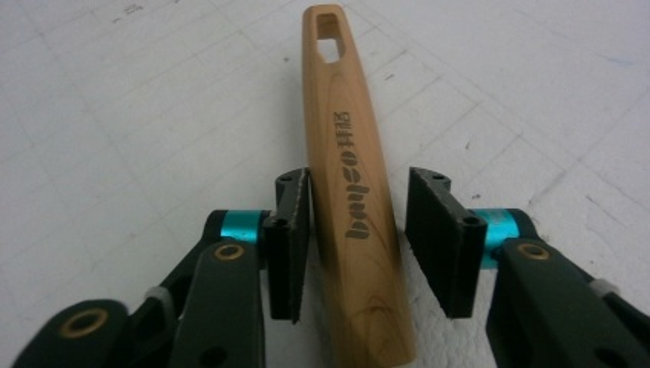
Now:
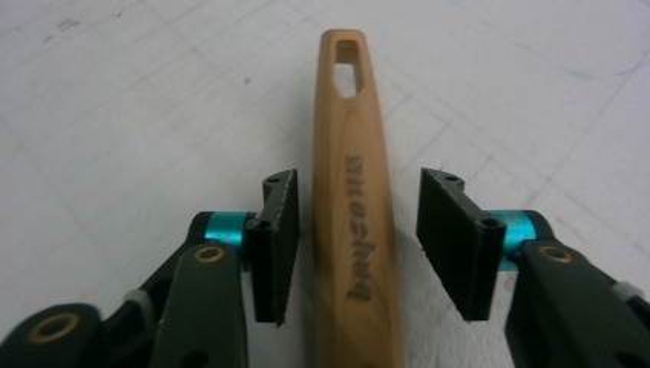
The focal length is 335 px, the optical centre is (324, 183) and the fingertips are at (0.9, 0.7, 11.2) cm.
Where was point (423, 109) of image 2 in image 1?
[453, 89]
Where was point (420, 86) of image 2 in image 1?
[451, 68]
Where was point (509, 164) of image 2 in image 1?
[539, 143]
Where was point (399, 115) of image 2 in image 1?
[428, 93]
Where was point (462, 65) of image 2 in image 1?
[494, 50]
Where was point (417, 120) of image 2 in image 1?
[446, 98]
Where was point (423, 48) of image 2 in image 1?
[456, 33]
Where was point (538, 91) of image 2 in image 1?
[573, 75]
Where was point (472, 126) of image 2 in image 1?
[502, 106]
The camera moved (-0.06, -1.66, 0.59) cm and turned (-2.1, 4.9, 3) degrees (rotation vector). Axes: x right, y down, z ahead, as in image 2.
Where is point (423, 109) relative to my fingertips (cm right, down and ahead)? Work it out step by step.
In image 1: (453, 89)
Lens distortion: small
Without the rotation = (453, 89) rotated by (2.1, -4.9, -3) degrees = (417, 73)
Parallax in y = 73 - 109 = -36 px
Pixels from centre = 73 - 183 = -110 px
Depth = (focal length × move down - pixels from centre × move ahead) / parallax = (335 × (-1.66) - (-110) × 0.59) / (-36) = (-556.1 - (-64.9)) / (-36) = -491.2 / (-36) = 13.6 cm
Right of the camera = (x - centre x) × depth / focal length = (423 - 324) × 13.6 / 335 = 4.0 cm
Down from the camera = (y - centre y) × depth / focal length = (109 - 183) × 13.6 / 335 = -3.0 cm
Offset = (right, down, depth) - fingertips = (4.0, -3.0, 13.6) - (0.9, 0.7, 11.2) = (3.1, -3.7, 2.4) cm
Is that point where the fingertips would close? no
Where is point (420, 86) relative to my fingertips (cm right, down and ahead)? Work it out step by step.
In image 1: (451, 68)
Lens distortion: small
Without the rotation = (451, 68) rotated by (2.1, -4.9, -3) degrees = (414, 52)
Parallax in y = 52 - 86 = -34 px
Pixels from centre = 52 - 183 = -131 px
Depth = (focal length × move down - pixels from centre × move ahead) / parallax = (335 × (-1.66) - (-131) × 0.59) / (-34) = (-556.1 - (-77.29)) / (-34) = -478.81 / (-34) = 14.1 cm
Right of the camera = (x - centre x) × depth / focal length = (420 - 324) × 14.1 / 335 = 4.0 cm
Down from the camera = (y - centre y) × depth / focal length = (86 - 183) × 14.1 / 335 = -4.1 cm
Offset = (right, down, depth) - fingertips = (4.0, -4.1, 14.1) - (0.9, 0.7, 11.2) = (3.1, -4.8, 2.9) cm
Is that point where the fingertips would close? no
